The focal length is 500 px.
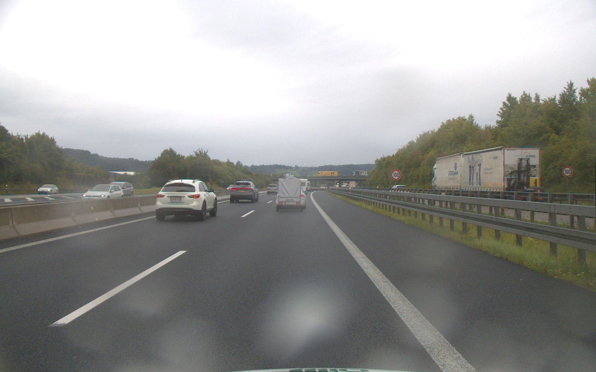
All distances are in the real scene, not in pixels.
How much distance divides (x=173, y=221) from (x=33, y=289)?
12338 mm

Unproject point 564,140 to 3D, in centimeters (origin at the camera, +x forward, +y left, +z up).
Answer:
(4557, -2375, 371)

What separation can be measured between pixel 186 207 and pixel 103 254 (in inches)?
342

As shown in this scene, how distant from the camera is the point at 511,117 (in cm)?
6521

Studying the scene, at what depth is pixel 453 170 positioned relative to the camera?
150ft

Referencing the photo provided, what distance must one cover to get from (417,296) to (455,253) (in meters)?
4.76

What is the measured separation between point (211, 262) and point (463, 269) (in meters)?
4.77

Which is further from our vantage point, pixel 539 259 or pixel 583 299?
pixel 539 259

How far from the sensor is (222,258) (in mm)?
10265

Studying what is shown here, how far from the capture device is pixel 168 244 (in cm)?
1248

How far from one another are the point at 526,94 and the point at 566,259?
60.9 m

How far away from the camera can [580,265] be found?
349 inches

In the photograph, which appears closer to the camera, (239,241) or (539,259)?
(539,259)

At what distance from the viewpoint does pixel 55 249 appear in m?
11.5

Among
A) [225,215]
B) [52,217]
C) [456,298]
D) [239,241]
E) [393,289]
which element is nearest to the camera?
[456,298]

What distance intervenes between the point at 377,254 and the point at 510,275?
3085 mm

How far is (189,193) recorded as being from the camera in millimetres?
19571

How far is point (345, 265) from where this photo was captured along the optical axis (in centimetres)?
954

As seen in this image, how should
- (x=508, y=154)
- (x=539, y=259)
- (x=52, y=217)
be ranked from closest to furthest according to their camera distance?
(x=539, y=259), (x=52, y=217), (x=508, y=154)

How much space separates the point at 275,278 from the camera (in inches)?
320

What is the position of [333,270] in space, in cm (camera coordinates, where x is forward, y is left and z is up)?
(891, -55, -149)

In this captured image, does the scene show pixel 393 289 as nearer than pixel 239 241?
Yes

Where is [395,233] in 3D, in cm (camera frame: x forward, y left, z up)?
(1611, -297, -154)
